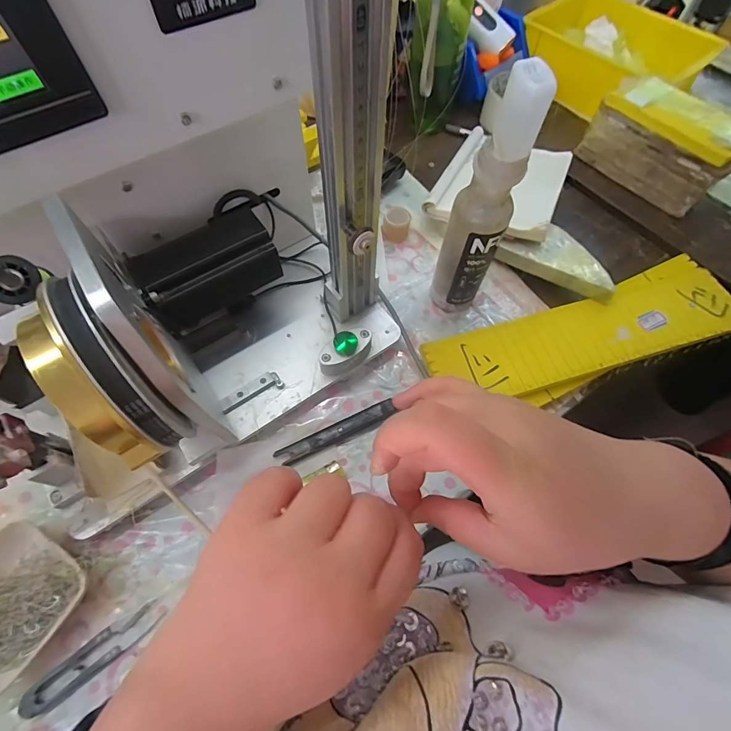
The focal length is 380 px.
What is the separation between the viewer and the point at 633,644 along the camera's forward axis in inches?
6.68

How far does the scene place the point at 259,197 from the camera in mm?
372

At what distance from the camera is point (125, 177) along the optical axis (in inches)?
11.47

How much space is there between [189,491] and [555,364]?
378 mm

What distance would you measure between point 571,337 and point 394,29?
47.5cm

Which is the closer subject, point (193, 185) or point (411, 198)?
point (193, 185)

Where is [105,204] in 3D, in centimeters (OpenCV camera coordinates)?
(-20.0, -12.3, 28.9)

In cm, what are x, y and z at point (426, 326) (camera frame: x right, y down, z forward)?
(6.8, -4.3, 42.9)

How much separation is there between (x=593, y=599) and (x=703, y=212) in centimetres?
55.3

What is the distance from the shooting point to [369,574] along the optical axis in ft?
0.49

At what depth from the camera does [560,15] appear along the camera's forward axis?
64.7cm

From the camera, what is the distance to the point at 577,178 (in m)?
0.56

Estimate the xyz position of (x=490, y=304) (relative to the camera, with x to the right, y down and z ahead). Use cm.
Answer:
(14.5, -7.1, 44.6)

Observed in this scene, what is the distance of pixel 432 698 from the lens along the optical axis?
0.19m

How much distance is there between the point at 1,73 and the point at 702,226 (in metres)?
0.70

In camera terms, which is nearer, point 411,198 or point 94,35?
point 94,35

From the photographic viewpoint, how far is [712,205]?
1.654 ft

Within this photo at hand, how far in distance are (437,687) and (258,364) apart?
0.29 meters

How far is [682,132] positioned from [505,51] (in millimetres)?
269

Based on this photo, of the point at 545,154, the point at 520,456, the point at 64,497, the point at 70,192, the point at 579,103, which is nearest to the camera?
the point at 520,456

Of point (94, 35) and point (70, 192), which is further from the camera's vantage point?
point (70, 192)

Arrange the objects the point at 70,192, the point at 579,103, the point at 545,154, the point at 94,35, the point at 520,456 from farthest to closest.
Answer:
the point at 579,103 → the point at 545,154 → the point at 70,192 → the point at 94,35 → the point at 520,456

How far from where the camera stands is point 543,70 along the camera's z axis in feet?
0.78
